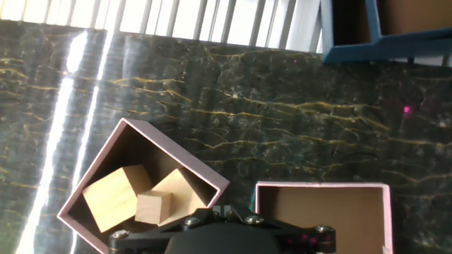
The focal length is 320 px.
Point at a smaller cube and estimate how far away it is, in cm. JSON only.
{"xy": [153, 207], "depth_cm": 35.1}
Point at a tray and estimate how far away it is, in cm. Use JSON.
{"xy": [321, 219], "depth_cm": 40.7}
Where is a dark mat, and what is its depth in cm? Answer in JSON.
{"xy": [282, 127], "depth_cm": 42.4}
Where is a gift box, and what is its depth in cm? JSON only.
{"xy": [385, 190], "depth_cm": 38.0}
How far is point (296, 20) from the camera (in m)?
0.43
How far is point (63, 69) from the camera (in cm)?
47.7
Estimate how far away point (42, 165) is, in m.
0.47
